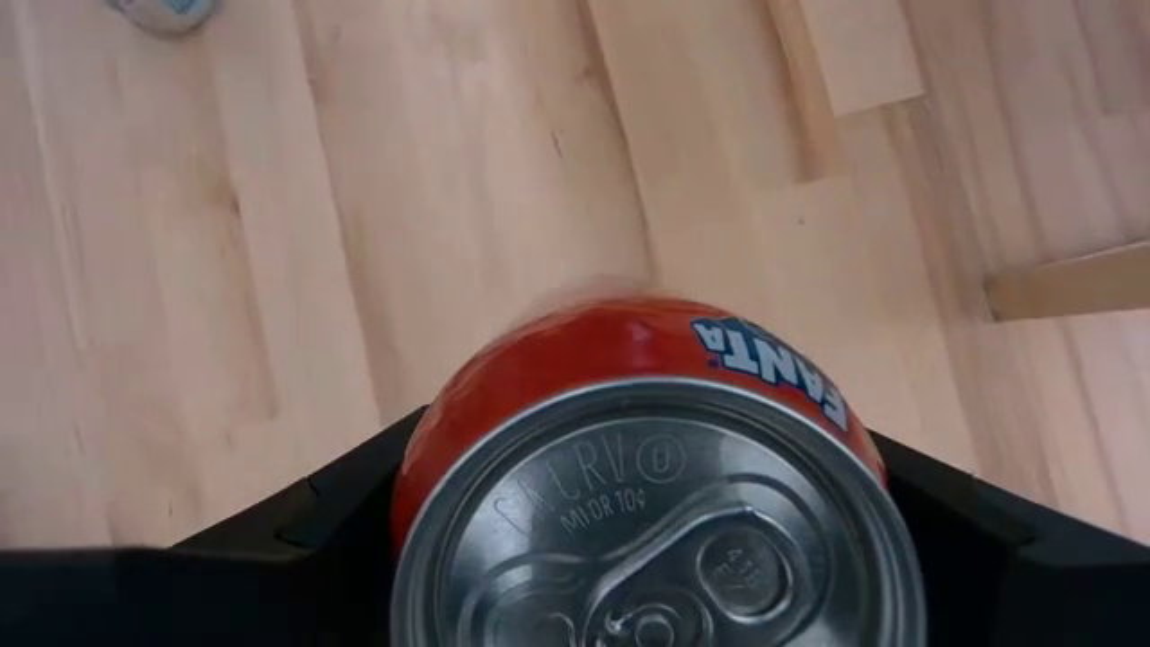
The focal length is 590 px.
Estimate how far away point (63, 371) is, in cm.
27.4
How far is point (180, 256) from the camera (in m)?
0.274
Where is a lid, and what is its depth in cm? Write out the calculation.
Position in the image: (656, 520)
Opposite edges: (421, 513), (895, 513)
Size in the image = 895 - 421 = 474 px
Physical size ≈ 5.3 cm
Distance from the camera = focal length × physical size / size in the image = 590 × 5.3 / 474 = 6.6 cm
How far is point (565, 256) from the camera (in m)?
0.263
